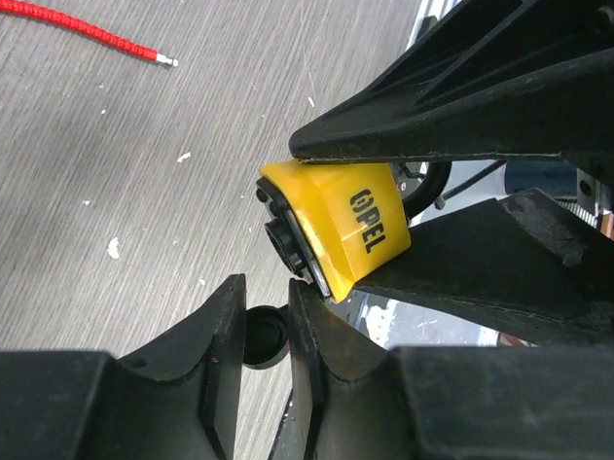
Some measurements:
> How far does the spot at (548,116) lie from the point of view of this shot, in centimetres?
8.1 cm
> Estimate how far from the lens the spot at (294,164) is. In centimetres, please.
12.6 cm
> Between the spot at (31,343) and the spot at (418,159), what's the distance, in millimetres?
185 mm
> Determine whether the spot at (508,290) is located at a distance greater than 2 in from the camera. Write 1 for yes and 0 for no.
1
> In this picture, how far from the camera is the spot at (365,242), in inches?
5.2 in
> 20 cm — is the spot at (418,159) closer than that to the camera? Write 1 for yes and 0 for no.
1
